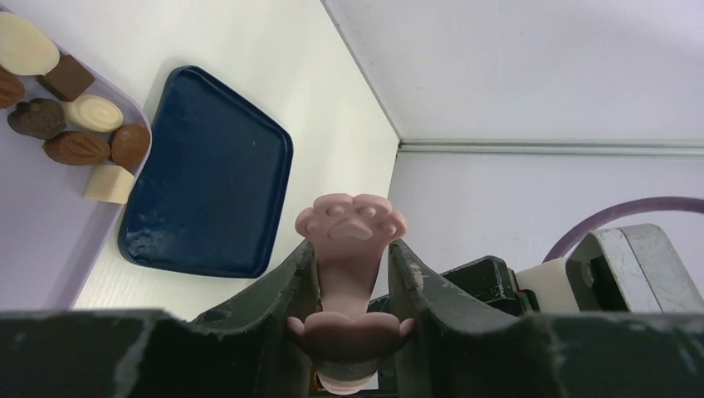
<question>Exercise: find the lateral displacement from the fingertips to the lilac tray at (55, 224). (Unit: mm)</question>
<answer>From here, 205 mm left.</answer>
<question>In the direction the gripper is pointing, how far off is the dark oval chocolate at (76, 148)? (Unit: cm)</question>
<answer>9.8 cm along the approach axis.</answer>
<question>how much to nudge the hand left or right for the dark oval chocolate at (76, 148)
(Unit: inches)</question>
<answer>Best guess: 7.3 in left.</answer>
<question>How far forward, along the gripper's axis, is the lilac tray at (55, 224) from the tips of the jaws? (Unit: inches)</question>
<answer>Roughly 2.5 in.</answer>
